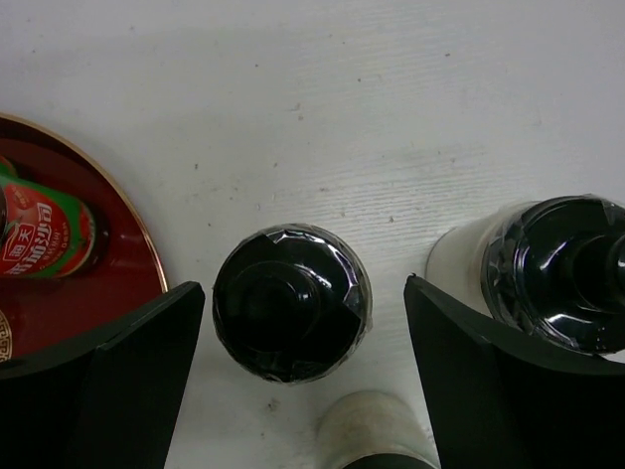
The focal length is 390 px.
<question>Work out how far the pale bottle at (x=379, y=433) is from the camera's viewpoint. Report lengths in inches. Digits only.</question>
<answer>6.9</answer>
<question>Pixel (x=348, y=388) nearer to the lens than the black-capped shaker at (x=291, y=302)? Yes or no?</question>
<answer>no</answer>
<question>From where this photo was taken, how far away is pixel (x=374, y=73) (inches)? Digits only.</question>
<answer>10.3</answer>
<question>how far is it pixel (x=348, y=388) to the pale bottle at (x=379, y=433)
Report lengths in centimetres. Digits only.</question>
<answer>6.3</answer>
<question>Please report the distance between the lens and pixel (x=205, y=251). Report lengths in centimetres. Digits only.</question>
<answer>25.2</answer>
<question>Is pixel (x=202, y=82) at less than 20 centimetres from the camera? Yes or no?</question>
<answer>no</answer>
